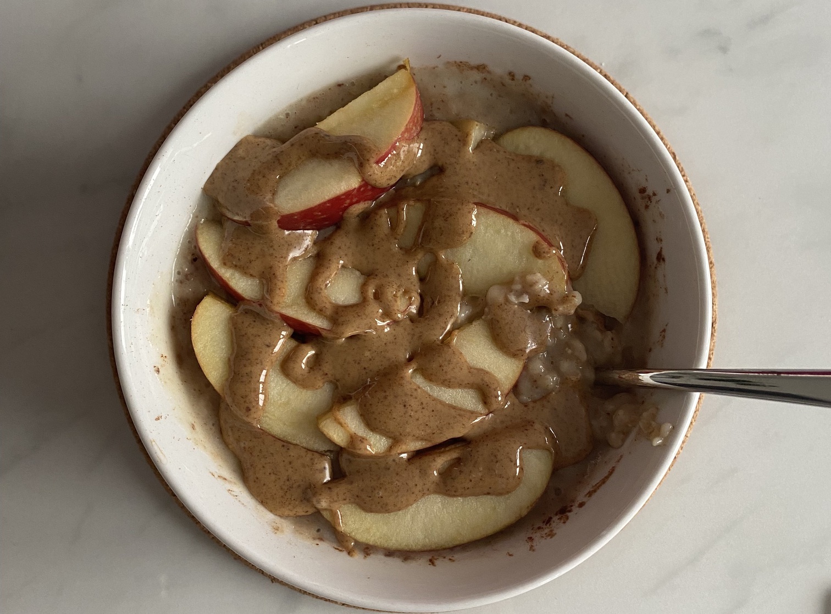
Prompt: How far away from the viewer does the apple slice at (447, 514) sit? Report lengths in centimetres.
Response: Maybe 25.0 cm.

